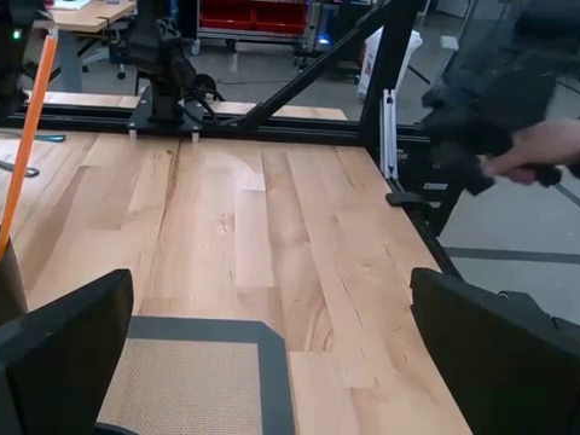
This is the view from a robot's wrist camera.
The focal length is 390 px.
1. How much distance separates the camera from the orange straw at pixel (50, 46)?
Depth: 7.9 inches.
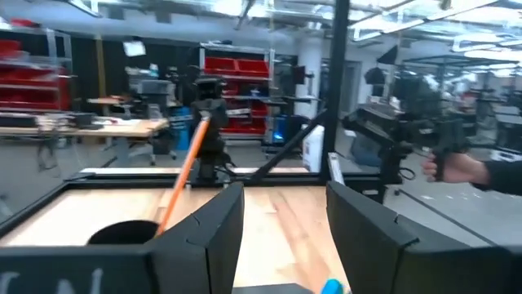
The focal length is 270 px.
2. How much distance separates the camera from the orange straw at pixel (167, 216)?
Depth: 11.8 inches.
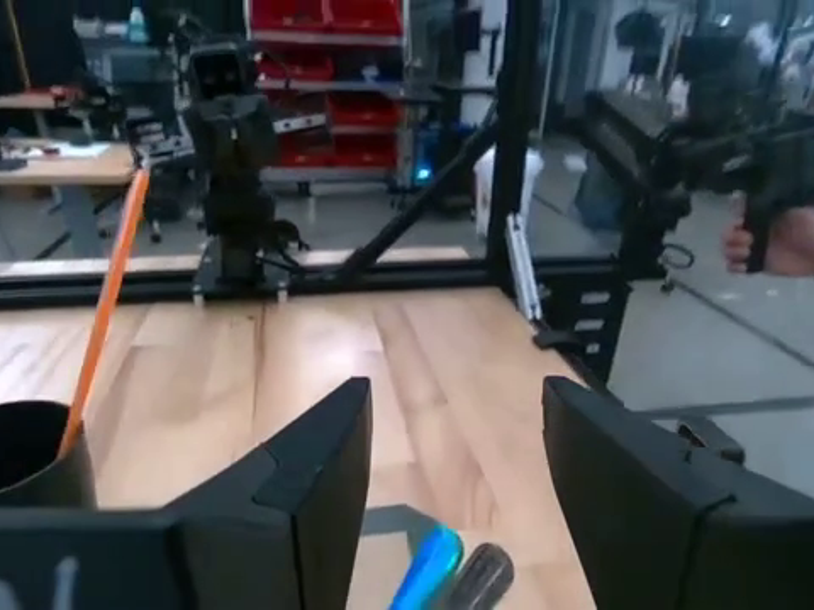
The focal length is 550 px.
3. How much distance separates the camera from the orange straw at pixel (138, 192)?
Depth: 10.1 inches.
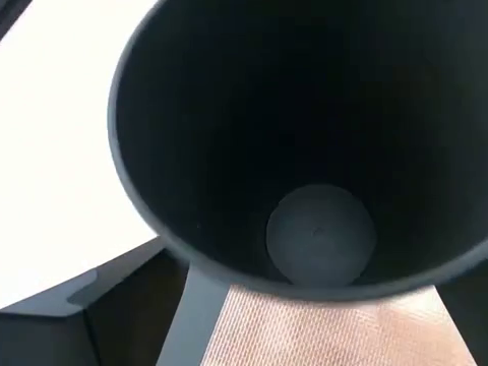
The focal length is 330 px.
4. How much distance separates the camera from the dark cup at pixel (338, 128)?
Depth: 5.0 inches.
